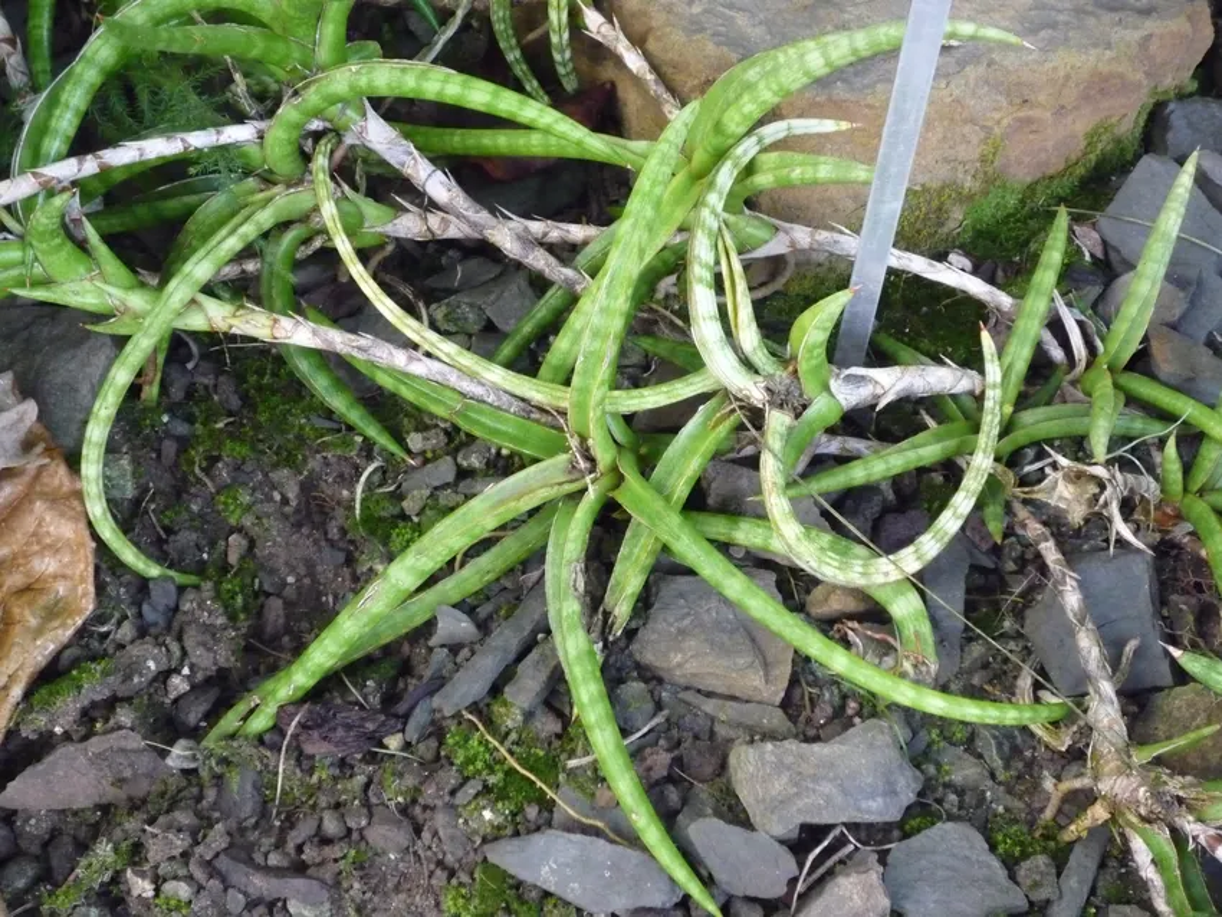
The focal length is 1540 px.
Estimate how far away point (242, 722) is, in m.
0.632
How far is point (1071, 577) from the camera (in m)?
0.616
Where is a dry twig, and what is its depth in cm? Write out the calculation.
Location: (460, 201)
Edge pixels: (357, 124), (581, 291)
Apparent size = sqrt((581 - 357)^2 + (291 - 124)^2) = 279 px
Actual size: about 11.9 cm
Distance = focal length * actual size / apparent size = 1540 * 11.9 / 279 = 65.7 cm
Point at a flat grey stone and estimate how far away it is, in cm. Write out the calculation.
Location: (825, 779)
Edge pixels: (733, 786), (919, 773)
Apparent size = sqrt((919 - 733)^2 + (786 - 773)^2) = 186 px
Actual size: about 7.3 cm
Distance = focal length * actual size / apparent size = 1540 * 7.3 / 186 = 60.4 cm
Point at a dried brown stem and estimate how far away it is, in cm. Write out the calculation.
Location: (340, 344)
Edge pixels: (120, 309), (555, 421)
Apparent size = sqrt((555 - 120)^2 + (421 - 309)^2) = 449 px
Actual size: about 18.0 cm
Distance = focal length * actual size / apparent size = 1540 * 18.0 / 449 = 61.7 cm
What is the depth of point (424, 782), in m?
0.624
